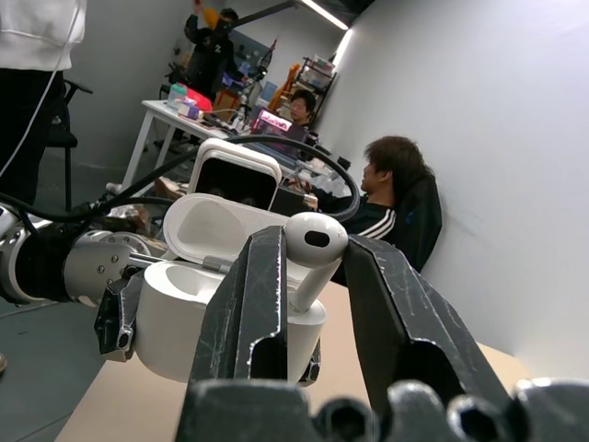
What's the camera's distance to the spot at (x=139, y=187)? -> about 242 mm
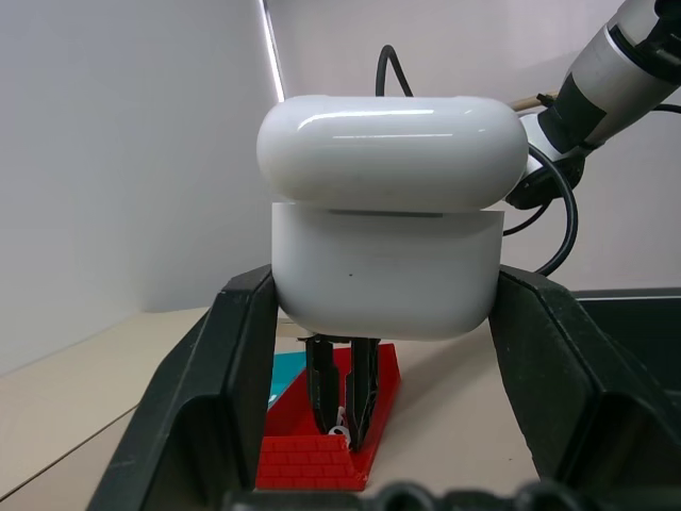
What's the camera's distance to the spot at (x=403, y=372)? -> about 369 mm
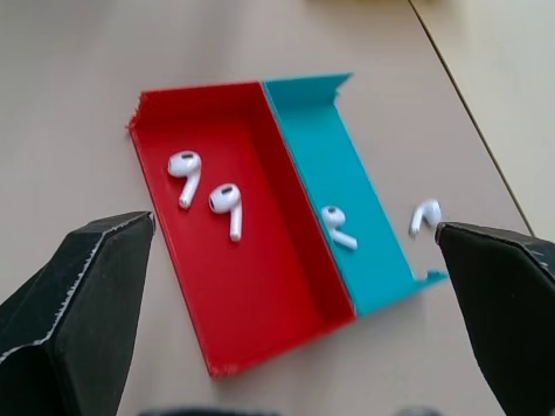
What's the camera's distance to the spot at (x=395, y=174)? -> about 330 mm
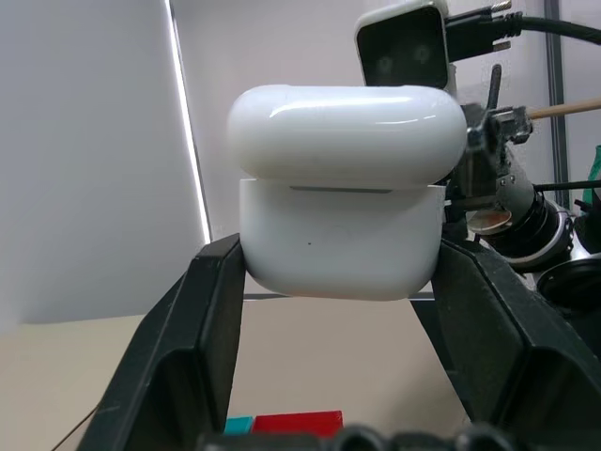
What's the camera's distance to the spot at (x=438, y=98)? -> about 71 mm
